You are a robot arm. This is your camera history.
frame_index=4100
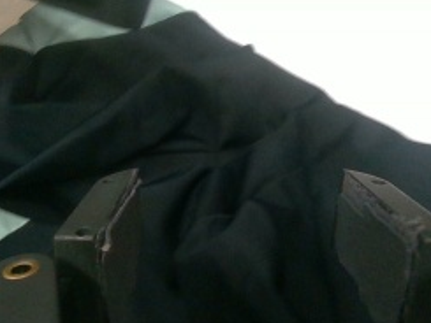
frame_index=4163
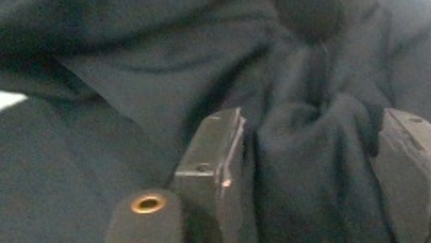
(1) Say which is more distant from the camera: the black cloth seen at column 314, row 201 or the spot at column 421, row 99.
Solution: the spot at column 421, row 99
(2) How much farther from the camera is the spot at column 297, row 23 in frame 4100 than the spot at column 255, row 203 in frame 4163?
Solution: 202 millimetres
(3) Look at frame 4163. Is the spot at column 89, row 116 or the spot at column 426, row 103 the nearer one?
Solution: the spot at column 426, row 103
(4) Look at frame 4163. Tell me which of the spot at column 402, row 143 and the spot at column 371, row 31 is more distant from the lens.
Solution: the spot at column 371, row 31
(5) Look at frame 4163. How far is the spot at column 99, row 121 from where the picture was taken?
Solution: 155 millimetres
